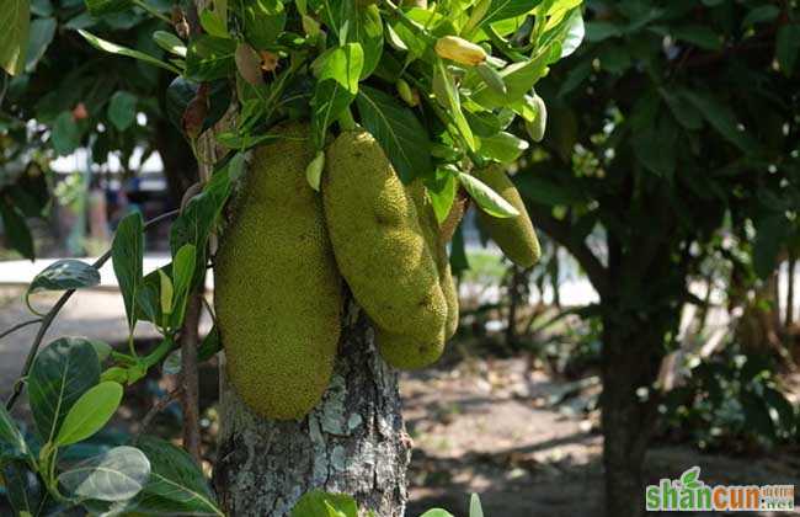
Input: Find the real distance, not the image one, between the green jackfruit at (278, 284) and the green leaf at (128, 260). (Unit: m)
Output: 0.19 meters or so.
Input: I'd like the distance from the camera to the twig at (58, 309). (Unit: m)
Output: 1.88 meters from the camera.
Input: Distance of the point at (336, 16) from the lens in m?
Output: Around 1.78 meters.
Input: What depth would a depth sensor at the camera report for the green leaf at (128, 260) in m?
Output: Depth: 1.85 meters.
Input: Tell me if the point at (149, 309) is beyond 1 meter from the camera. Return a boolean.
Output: True
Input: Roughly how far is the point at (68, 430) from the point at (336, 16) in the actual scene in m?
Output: ~0.56 meters
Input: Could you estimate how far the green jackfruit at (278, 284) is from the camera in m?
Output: Looks like 1.80 meters.
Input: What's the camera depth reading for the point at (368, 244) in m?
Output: Depth: 1.80 meters.
